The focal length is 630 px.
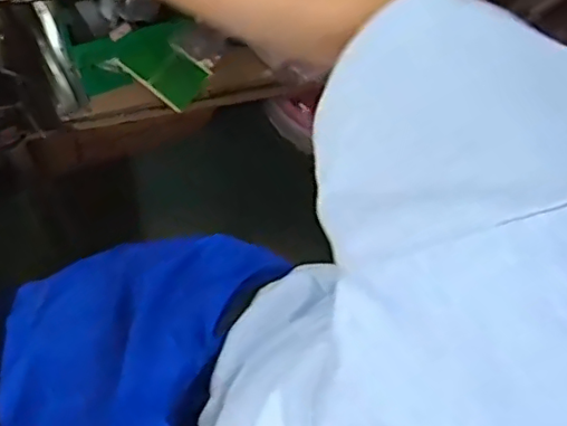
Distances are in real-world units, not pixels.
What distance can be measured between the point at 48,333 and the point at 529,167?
430mm

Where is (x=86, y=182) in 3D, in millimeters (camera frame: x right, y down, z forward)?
(-383, -54, 1183)

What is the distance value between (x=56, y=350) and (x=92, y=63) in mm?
477

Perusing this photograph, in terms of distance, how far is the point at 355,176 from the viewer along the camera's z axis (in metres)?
0.28

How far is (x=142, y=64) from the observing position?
88.1cm

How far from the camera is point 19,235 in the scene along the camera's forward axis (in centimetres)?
115.0

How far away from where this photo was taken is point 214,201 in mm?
1287

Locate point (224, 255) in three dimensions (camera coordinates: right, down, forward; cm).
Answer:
(-5.0, 3.3, 52.6)

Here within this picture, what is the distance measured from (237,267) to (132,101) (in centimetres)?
46.2

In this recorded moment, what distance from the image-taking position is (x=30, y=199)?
3.785ft

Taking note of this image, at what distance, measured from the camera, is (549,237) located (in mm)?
186

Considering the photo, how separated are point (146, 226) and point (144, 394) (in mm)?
777

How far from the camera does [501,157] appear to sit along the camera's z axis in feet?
0.75

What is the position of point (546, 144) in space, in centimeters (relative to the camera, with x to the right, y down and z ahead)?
(7.8, -2.3, 21.7)

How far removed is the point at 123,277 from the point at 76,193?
0.70 m

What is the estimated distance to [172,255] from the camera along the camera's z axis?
1.732ft

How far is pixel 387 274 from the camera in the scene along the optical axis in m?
0.21
